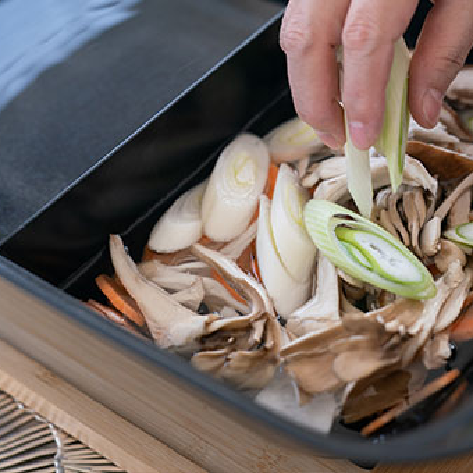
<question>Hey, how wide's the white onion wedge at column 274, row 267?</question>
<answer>about 0.019 m</answer>
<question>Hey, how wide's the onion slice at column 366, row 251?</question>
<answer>about 0.021 m</answer>
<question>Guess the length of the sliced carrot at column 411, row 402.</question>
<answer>about 0.039 m</answer>
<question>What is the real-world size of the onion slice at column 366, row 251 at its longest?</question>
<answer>about 0.057 m</answer>
